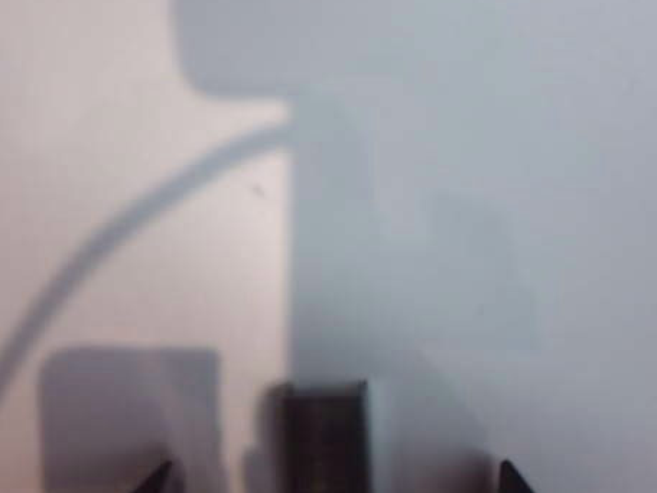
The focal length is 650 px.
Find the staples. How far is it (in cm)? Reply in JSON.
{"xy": [327, 474], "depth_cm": 9.9}
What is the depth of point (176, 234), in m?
0.10
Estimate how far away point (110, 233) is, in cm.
10.2
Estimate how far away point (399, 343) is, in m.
0.10
